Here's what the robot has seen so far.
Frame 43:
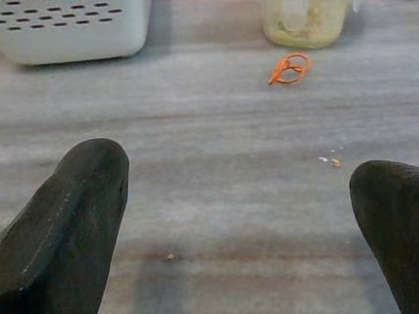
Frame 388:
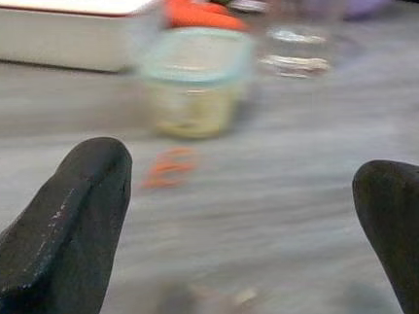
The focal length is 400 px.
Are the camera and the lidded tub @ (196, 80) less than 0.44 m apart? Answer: Yep
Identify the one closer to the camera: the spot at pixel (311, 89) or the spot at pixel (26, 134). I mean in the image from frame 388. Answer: The spot at pixel (26, 134)
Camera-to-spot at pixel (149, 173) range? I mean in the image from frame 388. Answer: 0.219 m
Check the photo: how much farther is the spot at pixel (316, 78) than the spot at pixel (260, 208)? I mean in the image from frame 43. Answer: 0.073 m
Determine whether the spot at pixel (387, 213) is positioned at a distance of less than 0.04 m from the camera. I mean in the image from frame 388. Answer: Nope
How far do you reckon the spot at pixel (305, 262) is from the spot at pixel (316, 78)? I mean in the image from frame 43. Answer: 0.126 m
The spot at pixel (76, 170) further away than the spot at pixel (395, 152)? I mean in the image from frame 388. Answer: Nope
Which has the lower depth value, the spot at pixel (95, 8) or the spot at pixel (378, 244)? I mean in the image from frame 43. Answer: The spot at pixel (378, 244)
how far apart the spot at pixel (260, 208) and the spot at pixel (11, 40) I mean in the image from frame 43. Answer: 0.189 m
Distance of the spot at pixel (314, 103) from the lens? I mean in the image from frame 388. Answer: 0.289 m
